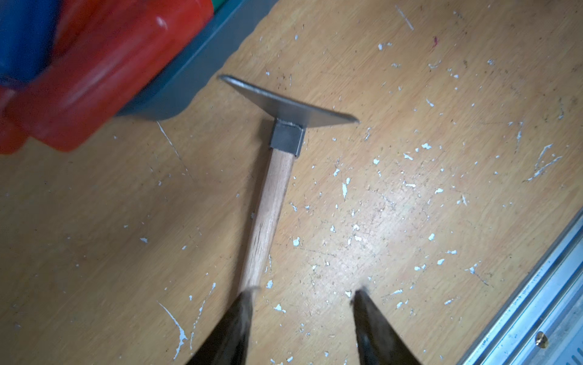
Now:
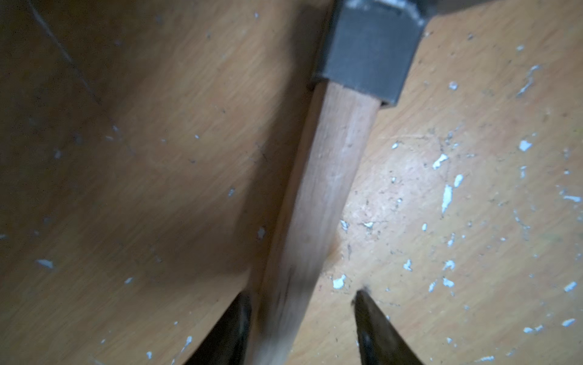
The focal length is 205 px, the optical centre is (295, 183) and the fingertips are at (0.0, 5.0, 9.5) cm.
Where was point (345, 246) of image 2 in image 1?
[296, 220]
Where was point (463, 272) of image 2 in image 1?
[365, 231]
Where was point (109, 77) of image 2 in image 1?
[186, 149]
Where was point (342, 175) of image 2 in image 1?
[281, 182]
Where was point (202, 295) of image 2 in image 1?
[222, 254]
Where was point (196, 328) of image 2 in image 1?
[218, 277]
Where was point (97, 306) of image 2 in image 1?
[166, 264]
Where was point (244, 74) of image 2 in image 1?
[242, 143]
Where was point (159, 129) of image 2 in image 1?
[205, 168]
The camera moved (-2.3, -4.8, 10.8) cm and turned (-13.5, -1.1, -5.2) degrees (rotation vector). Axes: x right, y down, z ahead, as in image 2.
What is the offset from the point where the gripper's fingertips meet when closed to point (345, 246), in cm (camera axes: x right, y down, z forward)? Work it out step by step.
Same point in image 1: (296, 220)
Lens distortion: small
Corrected for the turn = (296, 220) rotated by (13.5, 1.1, 5.2) degrees = (299, 171)
Shift in y = 171 - 246 = -75 px
Pixels from centre = 171 - 183 = -12 px
Depth = (focal length * move down - pixels from centre * move ahead) / shift = (205 * (-4.8) - (-12) * 10.8) / (-75) = (-984 - (-129.6)) / (-75) = -854.4 / (-75) = 11.4 cm
Right of the camera: about 2.7 cm
Down from the camera: about 3.3 cm
From the fingertips = (right, down, depth) - fingertips = (2.7, 3.3, 11.4) - (0.0, 5.0, 9.5) = (2.7, -1.7, 1.9) cm
Between the fingers? no
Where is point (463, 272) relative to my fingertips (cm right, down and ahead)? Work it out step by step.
Same point in image 1: (365, 231)
Lens distortion: small
Corrected for the turn = (365, 231) rotated by (13.5, 1.1, 5.2) degrees = (365, 188)
Shift in x = 365 - 463 = -98 px
Pixels from centre = 365 - 295 = 70 px
Depth = (focal length * move right - pixels from centre * move ahead) / shift = (205 * (-2.3) - 70 * 10.8) / (-98) = (-471.5 - 756) / (-98) = -1227.5 / (-98) = 12.5 cm
Right of the camera: about 10.3 cm
Down from the camera: about 5.1 cm
From the fingertips = (right, down, depth) - fingertips = (10.3, 5.1, 12.5) - (0.0, 5.0, 9.5) = (10.3, 0.1, 3.0) cm
Between the fingers? no
